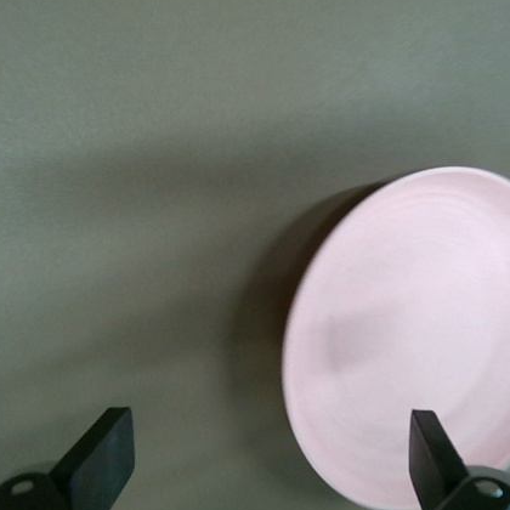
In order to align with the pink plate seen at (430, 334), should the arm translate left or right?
Right.

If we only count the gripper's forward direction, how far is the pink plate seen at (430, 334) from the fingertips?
Around 13.0cm.

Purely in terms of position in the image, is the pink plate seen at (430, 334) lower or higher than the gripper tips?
Higher.

